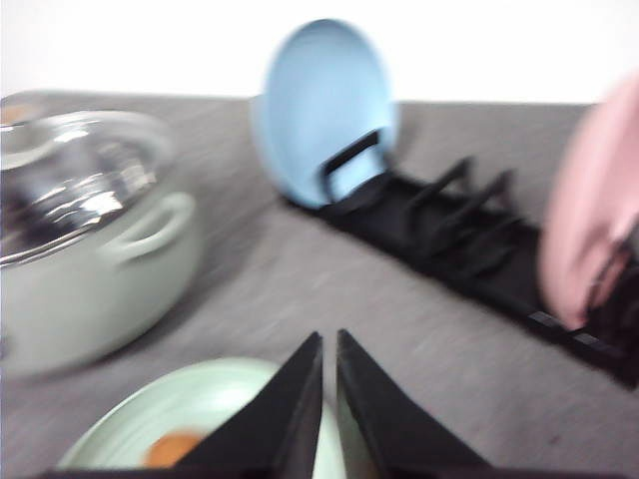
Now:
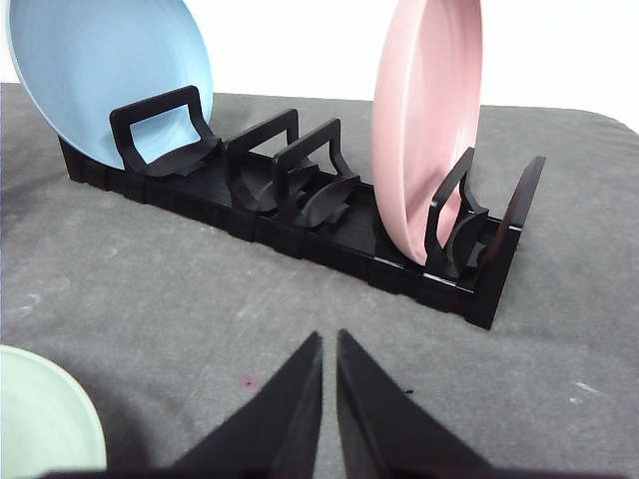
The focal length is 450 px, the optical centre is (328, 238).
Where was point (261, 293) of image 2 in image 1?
[433, 331]
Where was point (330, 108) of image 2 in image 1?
[497, 115]
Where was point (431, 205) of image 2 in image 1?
[591, 284]
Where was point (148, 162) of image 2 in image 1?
[343, 196]
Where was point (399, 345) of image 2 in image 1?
[550, 396]
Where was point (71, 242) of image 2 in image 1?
[291, 270]
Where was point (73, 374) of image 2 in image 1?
hidden
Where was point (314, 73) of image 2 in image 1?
[481, 78]
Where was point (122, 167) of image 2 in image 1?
[322, 205]
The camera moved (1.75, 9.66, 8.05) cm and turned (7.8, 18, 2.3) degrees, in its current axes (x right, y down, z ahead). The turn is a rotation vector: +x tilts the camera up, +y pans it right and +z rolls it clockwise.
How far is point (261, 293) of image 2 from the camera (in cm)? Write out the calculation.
In image 1: (433, 331)
Lens distortion: small
Without the rotation = (433, 331) rotated by (-7.8, -18, -2.3) degrees = (296, 393)
Shift in y = 393 - 293 = 100 px
Pixels from centre = 393 - 238 = 155 px
Depth = (focal length * move down - pixels from centre * move ahead) / shift = (450 * 9.66 - 155 * 8.05) / 100 = (4347 - 1247.75) / 100 = 3099.25 / 100 = 31.0 cm
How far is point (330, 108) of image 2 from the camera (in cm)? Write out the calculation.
In image 1: (497, 115)
Lens distortion: small
Without the rotation = (497, 115) rotated by (-7.8, -18, -2.3) degrees = (342, 181)
Shift in y = 181 - 108 = 73 px
Pixels from centre = 181 - 238 = -57 px
Depth = (focal length * move down - pixels from centre * move ahead) / shift = (450 * 9.66 - (-57) * 8.05) / 73 = (4347 - (-458.85)) / 73 = 4805.85 / 73 = 65.8 cm
